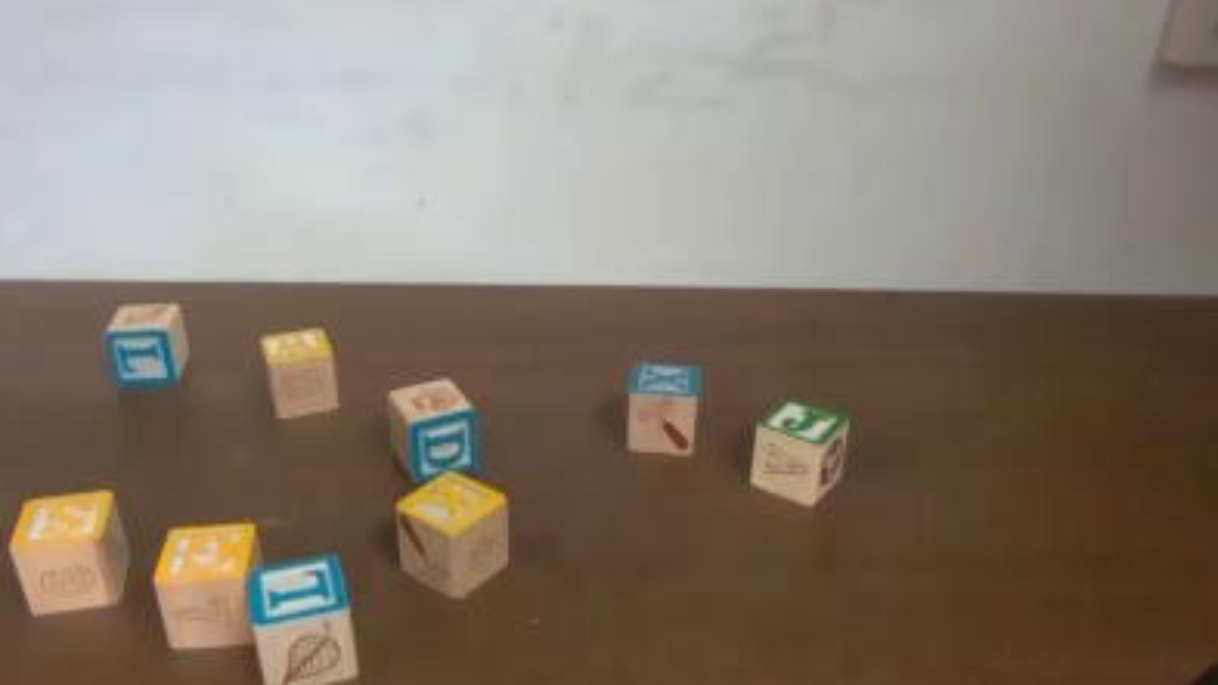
**Question:** From the camera's view, does the picture cube at pixel [206, 550] sit to the right or to the left of the wooden cube at pixel [454, 509]?
(A) left (B) right
**Answer:** (A) left

**Question:** Is the wooden cube at pixel [454, 509] broader than 7 cm?
(A) No (B) Yes
**Answer:** (A) No

**Question:** Would a finger opening of 6 cm be too small for the picture cube at pixel [206, 550]?
(A) Yes (B) No
**Answer:** (B) No

